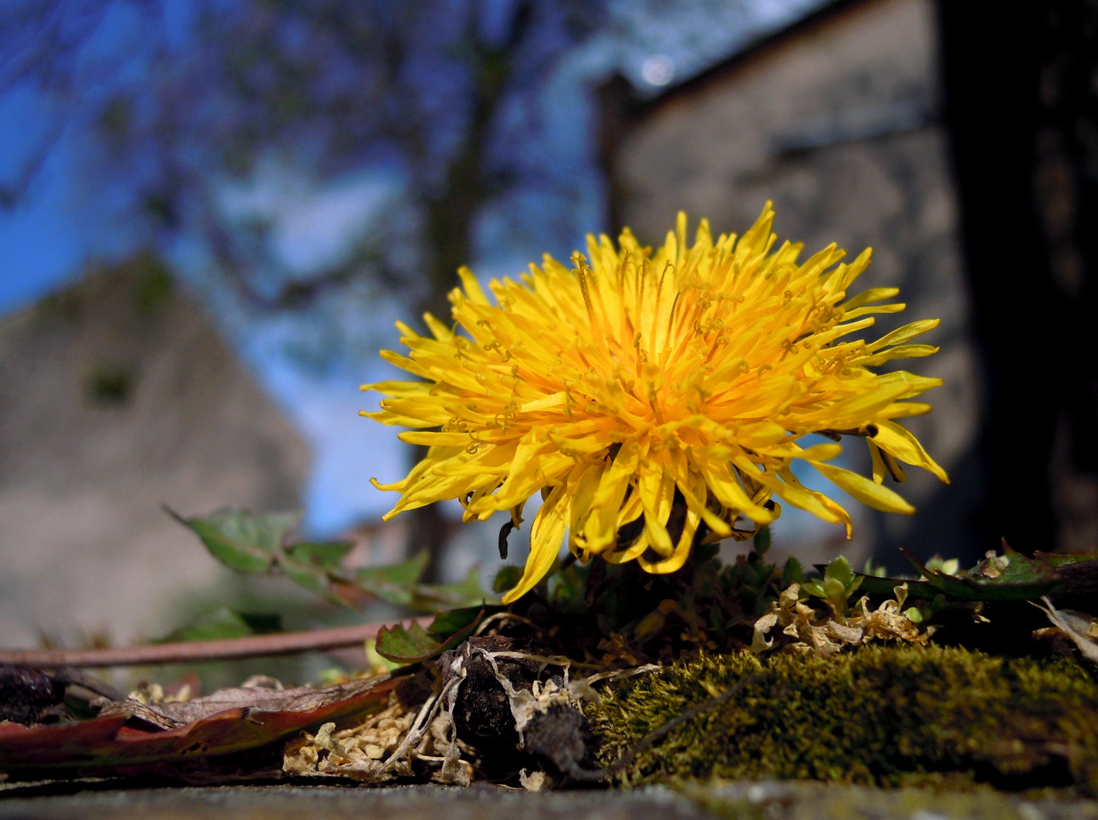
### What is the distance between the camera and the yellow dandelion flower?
6.0 centimetres

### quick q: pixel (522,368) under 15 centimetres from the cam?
yes

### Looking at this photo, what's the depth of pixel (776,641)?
6.0 centimetres

